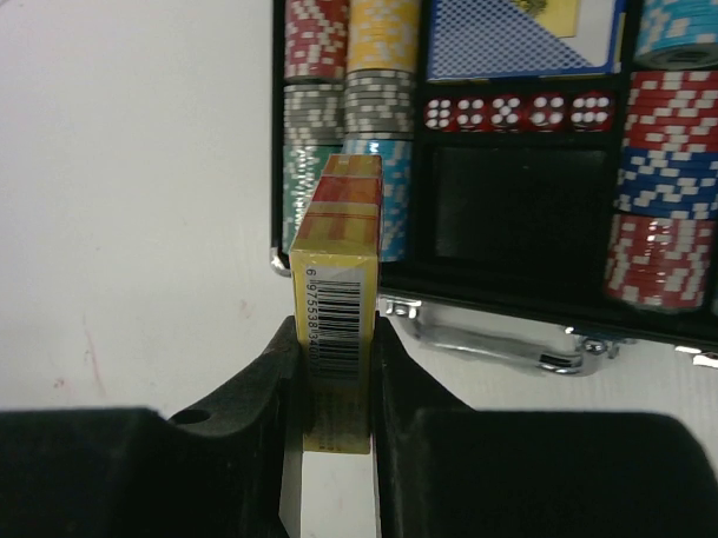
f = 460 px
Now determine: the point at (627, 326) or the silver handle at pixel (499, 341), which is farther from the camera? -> silver handle at pixel (499, 341)
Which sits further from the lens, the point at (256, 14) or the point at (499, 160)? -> point at (256, 14)
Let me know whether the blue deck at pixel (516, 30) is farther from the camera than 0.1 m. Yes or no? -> yes
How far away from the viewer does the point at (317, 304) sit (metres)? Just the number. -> 0.113
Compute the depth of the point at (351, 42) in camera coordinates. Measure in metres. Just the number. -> 0.251
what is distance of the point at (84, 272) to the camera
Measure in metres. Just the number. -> 0.487
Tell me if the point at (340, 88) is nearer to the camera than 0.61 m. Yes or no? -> yes
